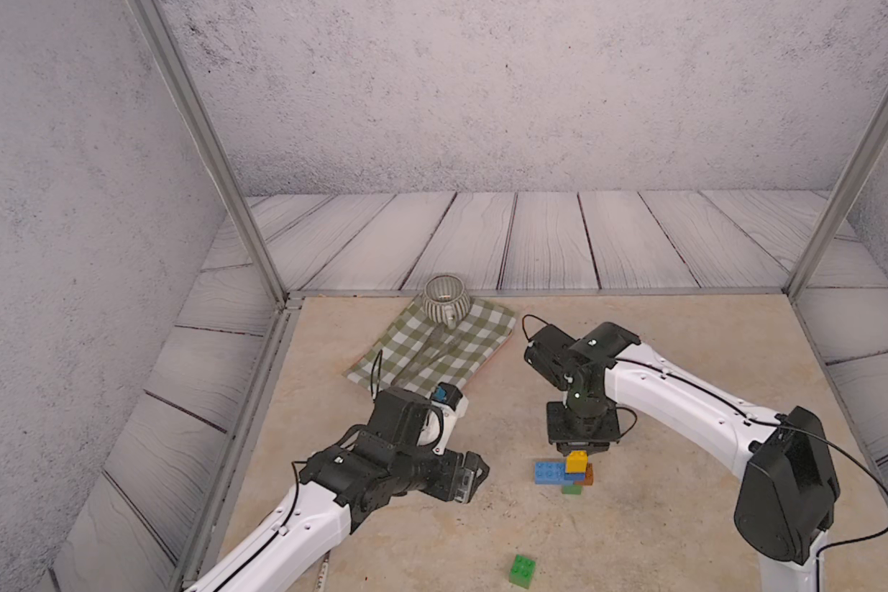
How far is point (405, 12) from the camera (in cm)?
83.7
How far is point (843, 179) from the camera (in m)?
1.044
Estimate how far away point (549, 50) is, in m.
0.878
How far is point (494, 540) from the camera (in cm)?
87.8
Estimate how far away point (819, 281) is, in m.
1.190
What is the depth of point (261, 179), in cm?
105.1
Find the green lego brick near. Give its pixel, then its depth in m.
(522, 570), 0.812 m
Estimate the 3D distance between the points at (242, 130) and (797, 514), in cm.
102.8
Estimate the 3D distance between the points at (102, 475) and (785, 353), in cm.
120.5
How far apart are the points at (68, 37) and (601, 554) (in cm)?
102.2
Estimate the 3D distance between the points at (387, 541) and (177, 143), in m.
0.750
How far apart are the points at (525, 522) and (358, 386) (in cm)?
41.3
